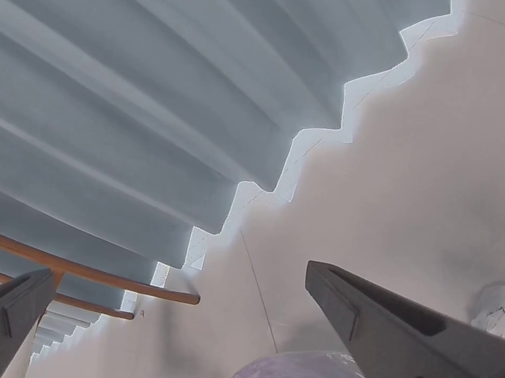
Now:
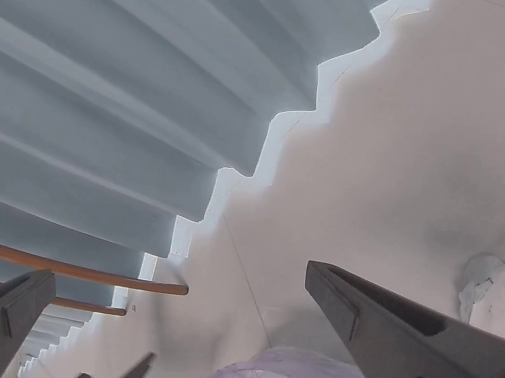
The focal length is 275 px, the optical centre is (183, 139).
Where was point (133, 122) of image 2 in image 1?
[157, 130]
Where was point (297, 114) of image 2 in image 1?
[321, 132]
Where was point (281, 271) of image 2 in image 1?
[296, 288]
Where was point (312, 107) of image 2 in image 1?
[336, 125]
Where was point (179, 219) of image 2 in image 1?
[196, 230]
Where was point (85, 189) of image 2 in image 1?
[105, 193]
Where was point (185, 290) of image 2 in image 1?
[196, 300]
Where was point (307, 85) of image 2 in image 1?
[333, 103]
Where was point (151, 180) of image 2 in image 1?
[171, 189]
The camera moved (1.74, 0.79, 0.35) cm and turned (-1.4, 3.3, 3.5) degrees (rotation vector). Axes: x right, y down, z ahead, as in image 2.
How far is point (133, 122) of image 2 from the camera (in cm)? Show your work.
Match in image 1: (157, 130)
Lens distortion: small
With the camera's turn undone = (157, 130) rotated by (1.4, -3.3, -3.5) degrees = (140, 125)
Parallax in x = 140 − 133 = 7 px, too small to triangulate
Estimated depth ≈ 59.9 cm
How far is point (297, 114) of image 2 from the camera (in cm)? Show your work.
Match in image 1: (321, 132)
Lens distortion: too large to triangulate
Estimated depth ≈ 63.6 cm
